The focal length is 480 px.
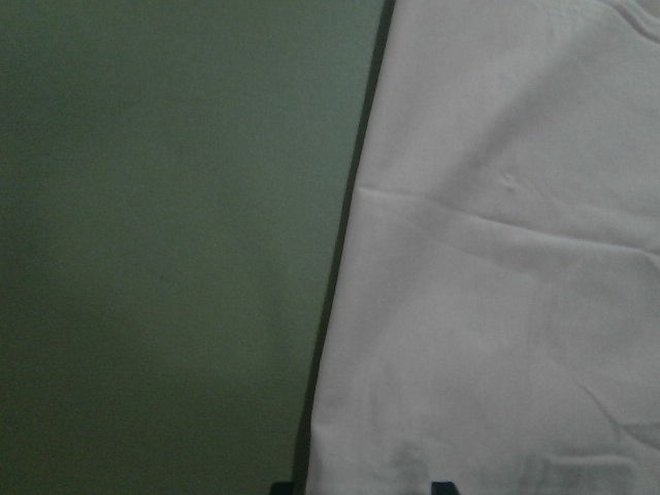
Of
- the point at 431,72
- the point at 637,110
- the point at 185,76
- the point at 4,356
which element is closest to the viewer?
the point at 4,356

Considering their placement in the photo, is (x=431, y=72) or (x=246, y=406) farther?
(x=431, y=72)

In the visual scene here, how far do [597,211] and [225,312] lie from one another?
0.169 m

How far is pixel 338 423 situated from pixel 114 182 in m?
0.119

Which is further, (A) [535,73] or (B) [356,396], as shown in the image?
(A) [535,73]

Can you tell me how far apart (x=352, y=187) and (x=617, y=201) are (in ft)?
0.412

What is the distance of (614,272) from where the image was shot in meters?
0.211

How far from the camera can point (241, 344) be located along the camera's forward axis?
0.564ft

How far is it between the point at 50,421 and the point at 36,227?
0.065 meters

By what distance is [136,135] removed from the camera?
17.8 cm

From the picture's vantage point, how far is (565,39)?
23.1 cm

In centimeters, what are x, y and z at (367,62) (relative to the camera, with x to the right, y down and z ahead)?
(1.6, -8.1, 20.6)

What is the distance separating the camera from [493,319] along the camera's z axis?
0.194 meters

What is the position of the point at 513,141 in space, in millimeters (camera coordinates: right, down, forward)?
(81, -48, 213)

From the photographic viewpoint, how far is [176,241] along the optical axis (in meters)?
0.174

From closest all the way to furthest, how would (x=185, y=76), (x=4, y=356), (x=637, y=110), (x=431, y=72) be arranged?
(x=4, y=356) < (x=185, y=76) < (x=431, y=72) < (x=637, y=110)

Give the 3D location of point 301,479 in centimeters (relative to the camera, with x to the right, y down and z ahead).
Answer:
(-1.0, 8.0, 16.7)

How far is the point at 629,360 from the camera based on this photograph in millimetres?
204

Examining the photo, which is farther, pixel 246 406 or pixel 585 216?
pixel 585 216

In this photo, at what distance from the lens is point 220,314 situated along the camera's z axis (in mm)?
172

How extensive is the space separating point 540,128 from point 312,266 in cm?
12.4

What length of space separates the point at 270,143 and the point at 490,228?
0.319ft

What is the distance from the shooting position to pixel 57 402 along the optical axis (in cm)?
15.5
